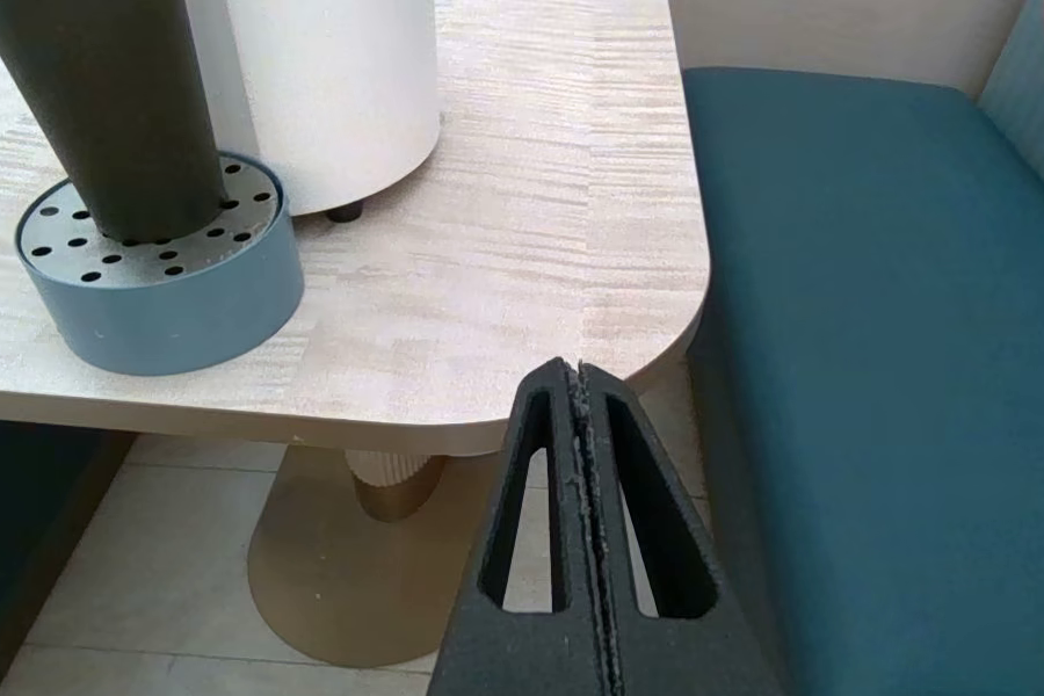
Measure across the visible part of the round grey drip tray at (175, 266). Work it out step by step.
Actual size ≈ 11.2 cm
Opposite edges: (38, 291), (294, 246)
Size in pixels = √((294 − 38)² + (291 − 246)²) = 260 px
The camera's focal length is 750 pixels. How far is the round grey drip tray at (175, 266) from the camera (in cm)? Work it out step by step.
Depth = focal length × actual size / size in pixels = 750 × 11.2 / 260 = 32.3 cm
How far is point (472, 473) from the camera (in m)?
1.21
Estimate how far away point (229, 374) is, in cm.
34.5
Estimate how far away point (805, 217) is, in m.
0.99
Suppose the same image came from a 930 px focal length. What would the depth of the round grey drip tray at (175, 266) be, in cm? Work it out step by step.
Depth = focal length × actual size / size in pixels = 930 × 11.2 / 260 = 40.1 cm
